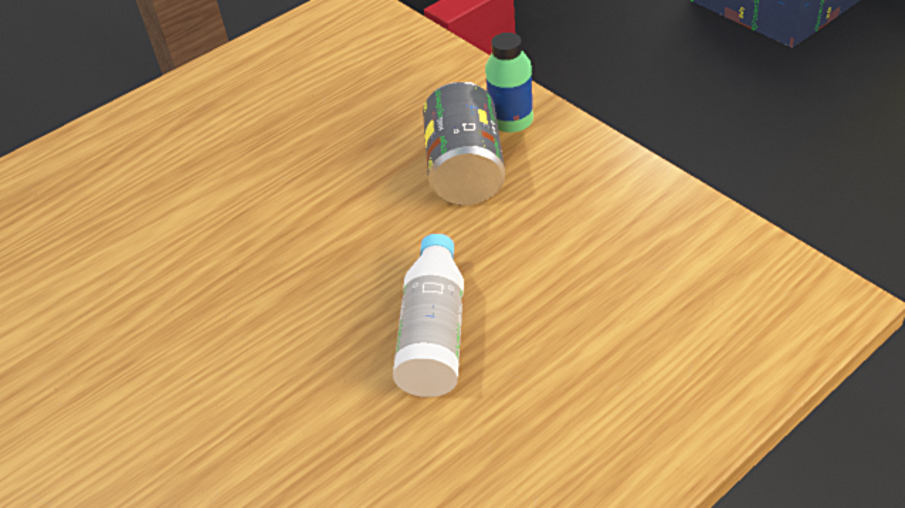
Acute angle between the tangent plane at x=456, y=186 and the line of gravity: 0 deg
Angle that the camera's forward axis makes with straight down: 44 deg
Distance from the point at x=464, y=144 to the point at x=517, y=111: 12 cm
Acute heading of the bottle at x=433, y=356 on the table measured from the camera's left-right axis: 87 deg
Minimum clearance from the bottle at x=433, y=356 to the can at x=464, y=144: 7 cm
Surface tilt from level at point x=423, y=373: 90 deg
